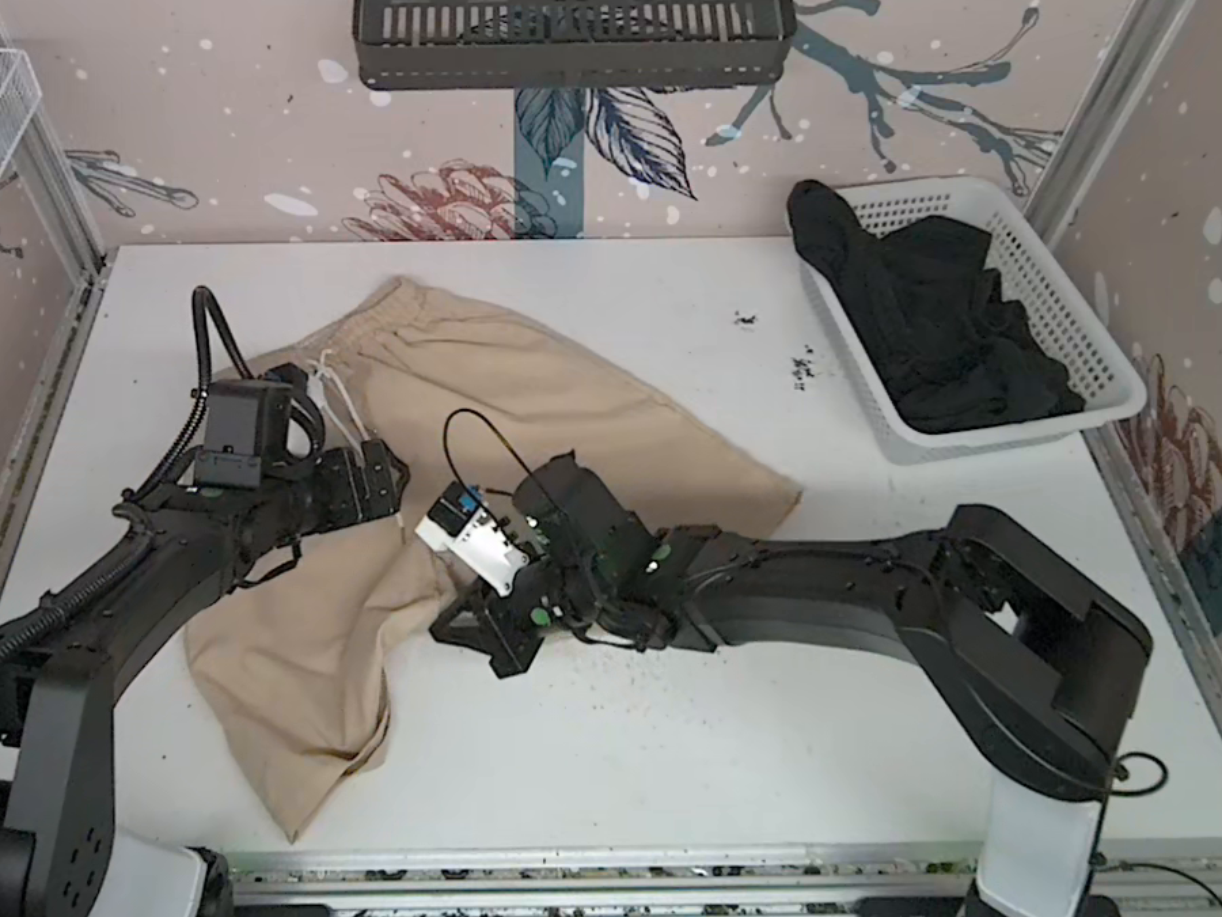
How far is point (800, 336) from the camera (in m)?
1.138
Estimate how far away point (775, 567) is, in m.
0.623
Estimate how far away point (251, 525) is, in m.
0.669
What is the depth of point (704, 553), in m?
0.672
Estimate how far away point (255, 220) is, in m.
1.233
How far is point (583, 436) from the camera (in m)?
1.047
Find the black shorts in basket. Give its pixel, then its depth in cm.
(926, 299), 110.0 cm
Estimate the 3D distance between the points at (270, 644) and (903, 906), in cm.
55.6
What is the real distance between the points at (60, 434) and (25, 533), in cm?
11.9
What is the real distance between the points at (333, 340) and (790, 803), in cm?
65.1
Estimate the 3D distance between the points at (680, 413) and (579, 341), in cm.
14.8
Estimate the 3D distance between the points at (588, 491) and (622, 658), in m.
0.268
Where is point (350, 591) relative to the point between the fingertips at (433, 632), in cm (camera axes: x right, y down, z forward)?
-8.3, -1.6, 7.2
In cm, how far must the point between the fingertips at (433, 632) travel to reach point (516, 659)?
11.2
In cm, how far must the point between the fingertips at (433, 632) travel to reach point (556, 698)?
13.0
